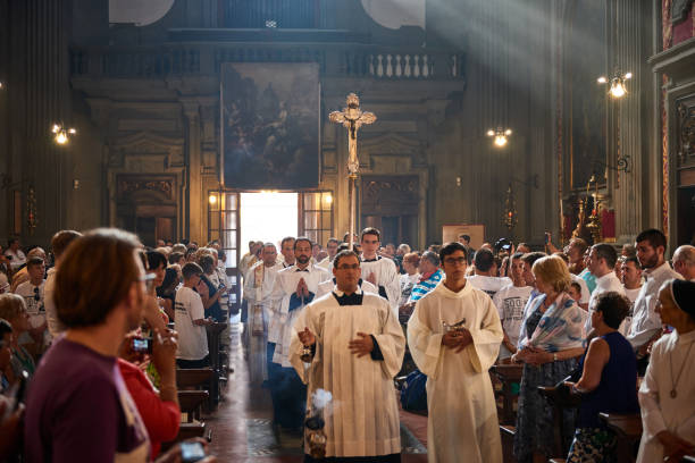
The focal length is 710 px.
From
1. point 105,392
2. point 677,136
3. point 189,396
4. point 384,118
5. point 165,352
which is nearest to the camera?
point 105,392

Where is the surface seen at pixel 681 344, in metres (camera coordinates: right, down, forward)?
(1.61, 0.54, 3.40)

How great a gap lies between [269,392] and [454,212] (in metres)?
11.4

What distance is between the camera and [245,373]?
10.0 m

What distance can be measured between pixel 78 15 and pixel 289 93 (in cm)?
661

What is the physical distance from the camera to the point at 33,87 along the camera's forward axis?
1728 centimetres

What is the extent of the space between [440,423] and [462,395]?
0.26 metres

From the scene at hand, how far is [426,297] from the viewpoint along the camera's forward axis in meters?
5.14

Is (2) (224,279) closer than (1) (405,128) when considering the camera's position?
Yes

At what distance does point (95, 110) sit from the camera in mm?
18641

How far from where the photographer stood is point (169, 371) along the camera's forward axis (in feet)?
8.61

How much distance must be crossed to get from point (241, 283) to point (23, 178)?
19.1 feet

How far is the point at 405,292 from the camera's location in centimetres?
955

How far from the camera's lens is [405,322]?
28.9ft

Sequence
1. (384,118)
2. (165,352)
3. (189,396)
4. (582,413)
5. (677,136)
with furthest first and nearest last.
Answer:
(384,118), (677,136), (189,396), (582,413), (165,352)

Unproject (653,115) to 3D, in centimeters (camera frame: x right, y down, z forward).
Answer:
(467, -178, 1076)

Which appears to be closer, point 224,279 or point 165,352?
point 165,352

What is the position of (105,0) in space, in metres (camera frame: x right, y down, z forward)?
(-7.01, -6.68, 20.38)

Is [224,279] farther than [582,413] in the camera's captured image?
Yes

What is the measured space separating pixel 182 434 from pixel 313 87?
1516 cm

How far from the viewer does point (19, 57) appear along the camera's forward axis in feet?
57.2

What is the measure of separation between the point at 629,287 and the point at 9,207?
14585 mm

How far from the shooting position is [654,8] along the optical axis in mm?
10547
